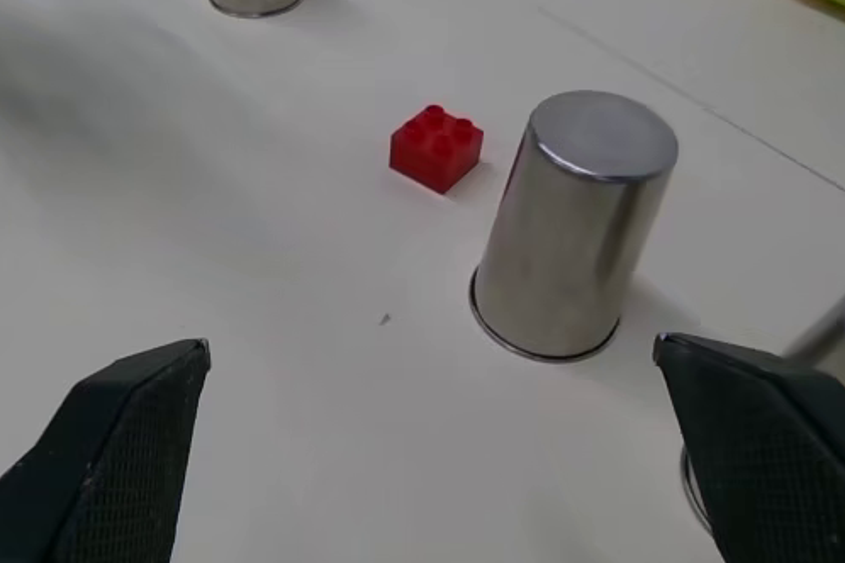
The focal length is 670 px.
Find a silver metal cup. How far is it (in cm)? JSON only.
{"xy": [596, 161], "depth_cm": 19.6}
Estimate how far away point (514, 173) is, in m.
0.218
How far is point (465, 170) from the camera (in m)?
0.307
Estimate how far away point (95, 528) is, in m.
0.063
